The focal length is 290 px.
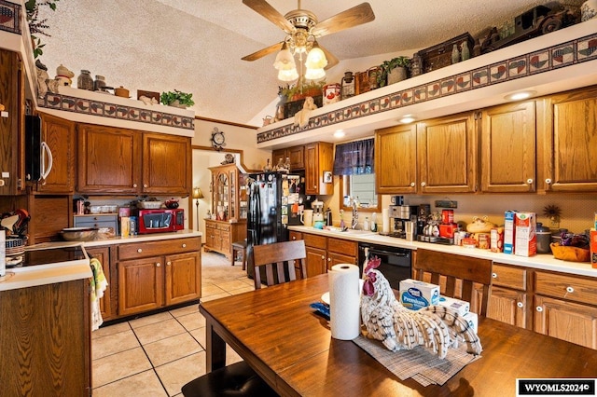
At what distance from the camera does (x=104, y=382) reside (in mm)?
2150

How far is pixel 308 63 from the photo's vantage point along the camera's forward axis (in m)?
2.04

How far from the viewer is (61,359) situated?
1795 millimetres

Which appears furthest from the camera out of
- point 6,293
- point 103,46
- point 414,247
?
point 103,46

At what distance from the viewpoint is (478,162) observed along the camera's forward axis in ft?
8.96

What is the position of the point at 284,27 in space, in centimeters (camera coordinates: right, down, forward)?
(-10, -119, 201)

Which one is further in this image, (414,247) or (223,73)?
(223,73)

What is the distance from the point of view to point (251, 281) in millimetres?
4625

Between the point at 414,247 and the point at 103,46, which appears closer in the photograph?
the point at 414,247

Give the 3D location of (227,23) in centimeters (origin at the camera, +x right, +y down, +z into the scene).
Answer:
(-89, -218, 360)

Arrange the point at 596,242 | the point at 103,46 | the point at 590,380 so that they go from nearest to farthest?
the point at 590,380
the point at 596,242
the point at 103,46

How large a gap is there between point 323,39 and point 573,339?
3.72 meters

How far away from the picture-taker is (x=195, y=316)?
332cm

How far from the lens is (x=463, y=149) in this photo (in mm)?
2809

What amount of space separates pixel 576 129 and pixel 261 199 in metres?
3.66

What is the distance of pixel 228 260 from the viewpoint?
6.27 metres

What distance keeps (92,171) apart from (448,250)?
3.81 meters

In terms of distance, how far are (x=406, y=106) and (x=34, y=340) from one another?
349 cm

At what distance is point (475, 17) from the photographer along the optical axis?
2.61 meters

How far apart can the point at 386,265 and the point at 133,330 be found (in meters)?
2.74

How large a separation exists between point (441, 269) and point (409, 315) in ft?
2.45

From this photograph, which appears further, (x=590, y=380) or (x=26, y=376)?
(x=26, y=376)

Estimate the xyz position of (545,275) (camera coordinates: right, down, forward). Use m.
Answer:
(1.82, 0.57, 2.12)
